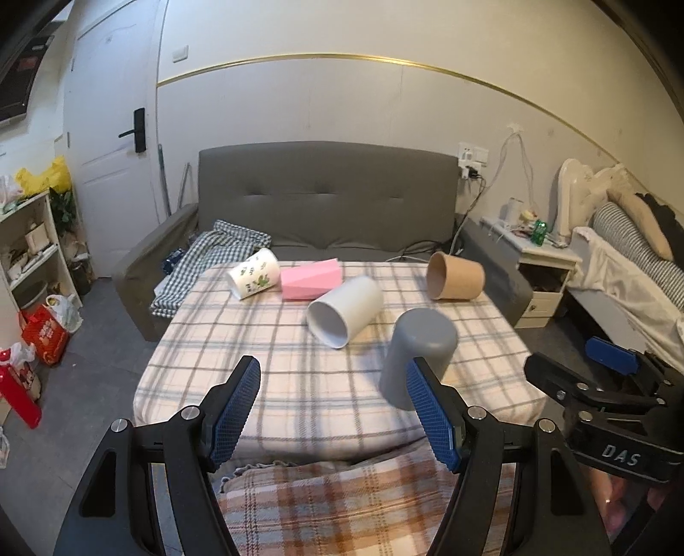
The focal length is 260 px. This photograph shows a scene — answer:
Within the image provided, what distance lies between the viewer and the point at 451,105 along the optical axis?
882 mm

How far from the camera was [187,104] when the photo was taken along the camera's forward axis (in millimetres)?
876

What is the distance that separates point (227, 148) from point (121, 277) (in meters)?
0.687

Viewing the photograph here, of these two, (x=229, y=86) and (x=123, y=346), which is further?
(x=123, y=346)

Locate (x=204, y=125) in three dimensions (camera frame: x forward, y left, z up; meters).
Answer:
(0.944, 0.600, 0.786)

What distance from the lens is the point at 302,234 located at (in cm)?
108.9

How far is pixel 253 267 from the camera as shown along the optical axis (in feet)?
1.384

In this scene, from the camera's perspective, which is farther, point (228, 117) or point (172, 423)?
point (228, 117)

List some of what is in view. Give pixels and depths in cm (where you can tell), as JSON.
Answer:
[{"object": "grey sofa", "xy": [324, 205], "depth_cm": 104.0}, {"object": "plaid-covered table", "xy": [264, 364]}, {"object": "brown paper cup", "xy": [455, 276], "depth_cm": 41.3}, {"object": "white cup", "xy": [344, 314], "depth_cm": 31.9}, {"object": "grey cup", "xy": [421, 351]}, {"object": "pink faceted cup", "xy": [309, 278], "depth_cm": 41.5}]

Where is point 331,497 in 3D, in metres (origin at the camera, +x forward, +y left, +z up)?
(0.160, 0.000, -0.160)

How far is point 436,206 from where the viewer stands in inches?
40.36

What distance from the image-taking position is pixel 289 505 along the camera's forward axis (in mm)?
152

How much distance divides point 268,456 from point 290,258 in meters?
0.836

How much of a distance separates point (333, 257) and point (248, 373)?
95.0cm

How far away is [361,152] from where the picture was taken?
949mm

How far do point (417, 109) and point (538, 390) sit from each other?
1.145 metres

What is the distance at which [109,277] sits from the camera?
1.428m

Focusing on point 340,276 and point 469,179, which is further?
point 469,179
